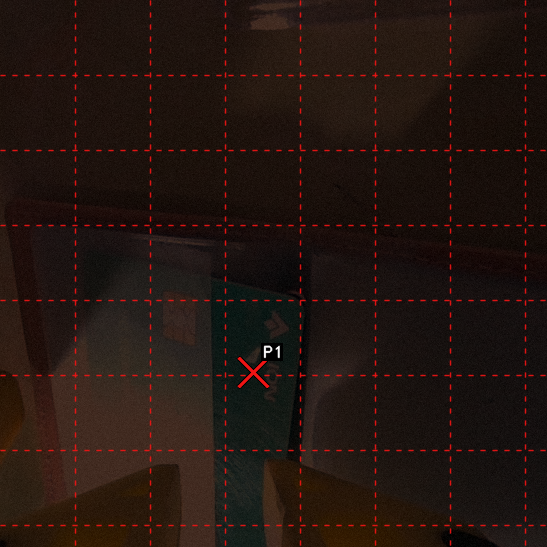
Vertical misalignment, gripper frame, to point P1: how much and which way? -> Up by 16 mm.
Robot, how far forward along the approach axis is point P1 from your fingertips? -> 15 mm.
